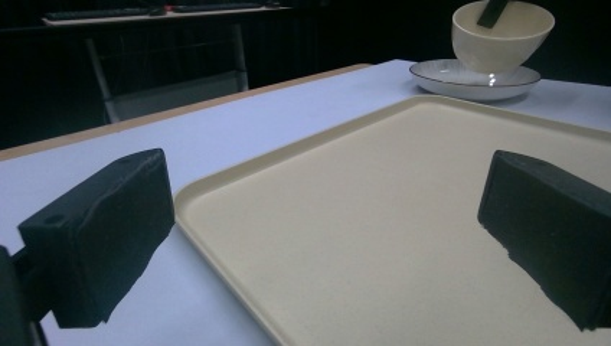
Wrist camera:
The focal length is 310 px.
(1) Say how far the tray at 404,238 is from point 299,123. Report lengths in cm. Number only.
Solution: 23.0
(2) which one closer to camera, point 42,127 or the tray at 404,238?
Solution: tray at 404,238
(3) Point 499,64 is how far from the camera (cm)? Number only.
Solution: 43.0
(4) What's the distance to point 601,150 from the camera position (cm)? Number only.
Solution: 30.0
